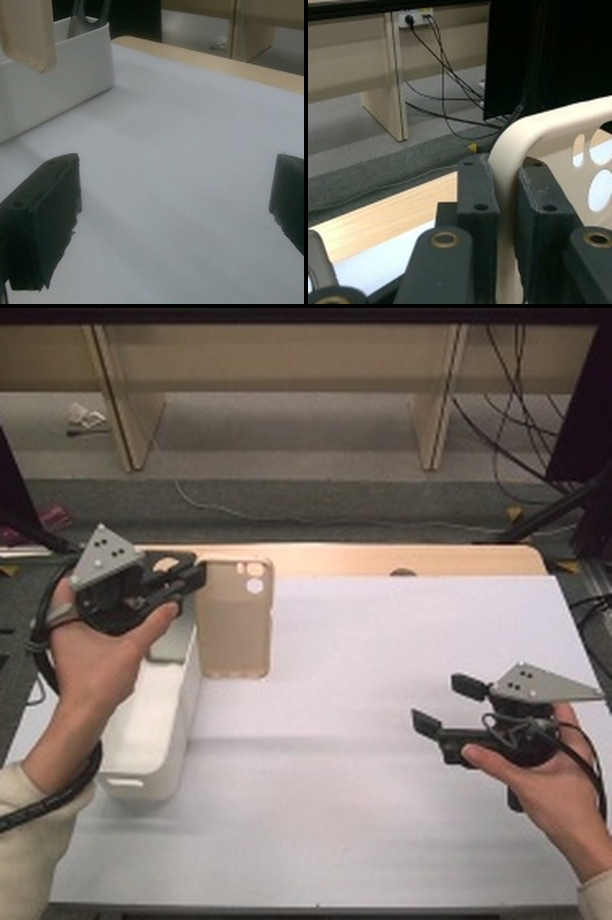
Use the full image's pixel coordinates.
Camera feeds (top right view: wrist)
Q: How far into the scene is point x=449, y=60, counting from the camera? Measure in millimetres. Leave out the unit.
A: 1804
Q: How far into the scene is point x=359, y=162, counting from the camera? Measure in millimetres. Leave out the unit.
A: 1758
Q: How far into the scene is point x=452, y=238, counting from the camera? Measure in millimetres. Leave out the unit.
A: 72
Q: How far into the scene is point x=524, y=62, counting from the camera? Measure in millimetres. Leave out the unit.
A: 1534
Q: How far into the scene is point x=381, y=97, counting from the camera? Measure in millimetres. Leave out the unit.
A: 1924
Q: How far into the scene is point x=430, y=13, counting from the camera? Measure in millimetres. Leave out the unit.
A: 1605
